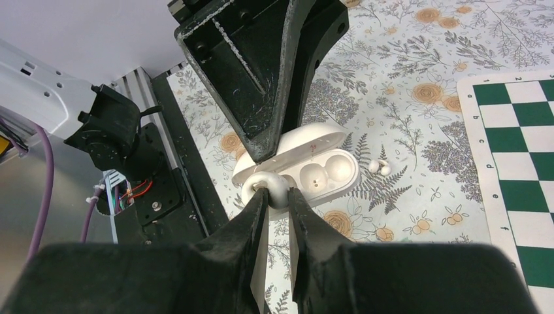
| the spot at pixel (247, 17) distance from lens | 15.7 centimeters |
| depth at the white charging case at (326, 171) | 15.5 centimeters |
| the spot at pixel (423, 224) vs the spot at pixel (316, 174) nearer | the spot at pixel (316, 174) |
